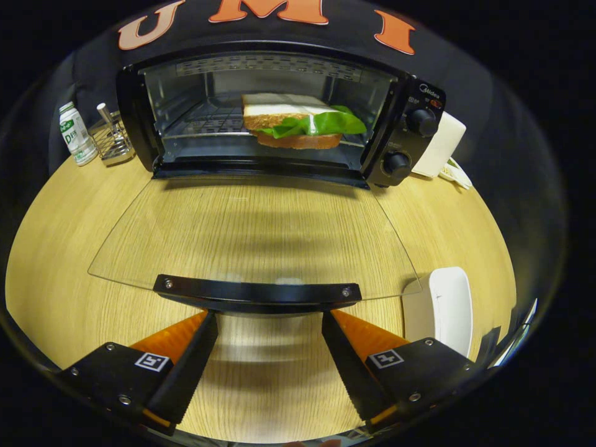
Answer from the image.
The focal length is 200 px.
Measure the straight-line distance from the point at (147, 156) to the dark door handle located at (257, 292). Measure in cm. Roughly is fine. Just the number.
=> 21
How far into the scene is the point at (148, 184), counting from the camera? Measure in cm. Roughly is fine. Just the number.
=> 20
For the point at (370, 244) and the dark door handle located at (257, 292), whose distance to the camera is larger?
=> point at (370, 244)
